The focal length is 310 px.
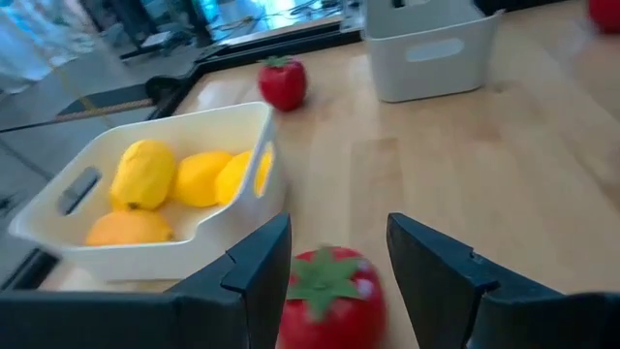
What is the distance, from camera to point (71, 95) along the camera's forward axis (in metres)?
3.481

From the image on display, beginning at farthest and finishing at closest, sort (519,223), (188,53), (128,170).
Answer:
(188,53) > (128,170) > (519,223)

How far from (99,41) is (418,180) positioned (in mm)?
5032

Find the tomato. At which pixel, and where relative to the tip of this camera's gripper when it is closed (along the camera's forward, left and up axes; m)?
[329, 298], offset (0.042, 0.002, -0.039)

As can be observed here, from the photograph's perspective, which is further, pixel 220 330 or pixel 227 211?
pixel 227 211

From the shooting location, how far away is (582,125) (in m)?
0.278

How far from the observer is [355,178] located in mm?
300

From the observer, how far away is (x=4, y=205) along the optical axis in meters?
2.112

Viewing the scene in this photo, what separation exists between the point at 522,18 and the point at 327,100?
319 mm

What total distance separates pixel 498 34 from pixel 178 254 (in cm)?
49.2

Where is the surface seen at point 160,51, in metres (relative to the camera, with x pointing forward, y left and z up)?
(3.894, 1.904, 1.570)

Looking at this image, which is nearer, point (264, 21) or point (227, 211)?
point (227, 211)

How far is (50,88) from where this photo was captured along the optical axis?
3.842m

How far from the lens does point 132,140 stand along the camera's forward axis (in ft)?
1.062

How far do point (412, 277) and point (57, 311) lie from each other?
3.06 inches

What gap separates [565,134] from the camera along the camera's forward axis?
0.276m

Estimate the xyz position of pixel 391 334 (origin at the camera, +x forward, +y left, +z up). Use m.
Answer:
(0.193, -0.049, -0.097)

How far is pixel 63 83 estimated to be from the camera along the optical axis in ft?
12.732
